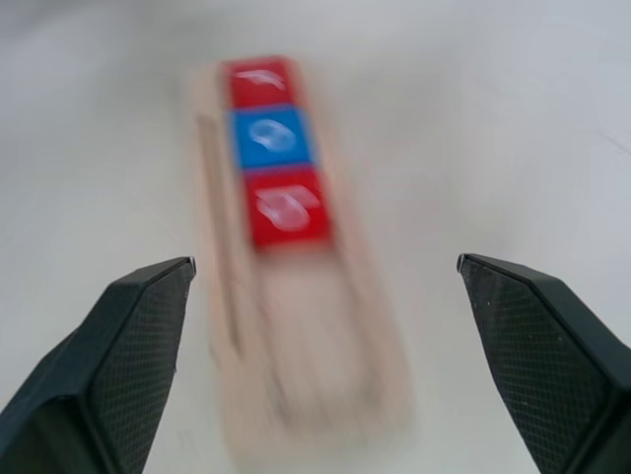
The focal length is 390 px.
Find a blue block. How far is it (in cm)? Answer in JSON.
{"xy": [270, 133], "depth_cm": 15.9}
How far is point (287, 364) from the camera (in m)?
0.129
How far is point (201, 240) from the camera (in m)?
0.146
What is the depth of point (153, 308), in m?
0.076
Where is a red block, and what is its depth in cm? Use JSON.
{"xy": [286, 201], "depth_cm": 14.8}
